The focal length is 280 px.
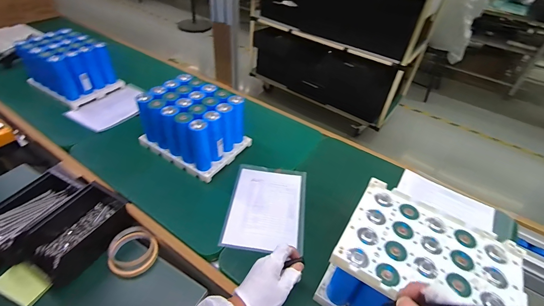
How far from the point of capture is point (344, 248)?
16.08 inches

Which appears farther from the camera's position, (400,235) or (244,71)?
(244,71)

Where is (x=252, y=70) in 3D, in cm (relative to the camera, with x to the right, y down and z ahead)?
(-17.1, -73.5, 253.5)

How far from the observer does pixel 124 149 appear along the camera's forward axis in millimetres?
773

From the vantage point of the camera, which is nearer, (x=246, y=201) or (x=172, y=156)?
(x=246, y=201)

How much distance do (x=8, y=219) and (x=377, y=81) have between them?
2.099 metres

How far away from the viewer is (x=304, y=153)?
31.97 inches

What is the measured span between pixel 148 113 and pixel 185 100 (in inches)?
3.47

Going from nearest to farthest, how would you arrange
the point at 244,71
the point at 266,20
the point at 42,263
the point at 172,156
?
the point at 42,263
the point at 172,156
the point at 266,20
the point at 244,71

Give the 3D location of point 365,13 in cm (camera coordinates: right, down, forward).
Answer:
(73.2, -108.4, 221.1)

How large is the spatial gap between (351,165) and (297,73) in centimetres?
174.7

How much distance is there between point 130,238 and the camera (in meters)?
0.591

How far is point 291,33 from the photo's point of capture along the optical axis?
7.202 ft

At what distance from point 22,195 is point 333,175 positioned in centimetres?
72.7

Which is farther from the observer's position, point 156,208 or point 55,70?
point 55,70

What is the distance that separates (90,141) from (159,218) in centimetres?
29.8

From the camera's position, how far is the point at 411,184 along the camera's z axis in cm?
71.5

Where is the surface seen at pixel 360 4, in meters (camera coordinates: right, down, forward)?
(0.679, -1.136, 2.173)

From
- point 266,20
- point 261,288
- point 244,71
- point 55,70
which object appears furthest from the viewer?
point 244,71

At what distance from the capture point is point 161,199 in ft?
2.340

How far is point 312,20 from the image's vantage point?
2.244 meters

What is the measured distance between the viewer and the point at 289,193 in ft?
2.202

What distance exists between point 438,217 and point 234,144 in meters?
0.480
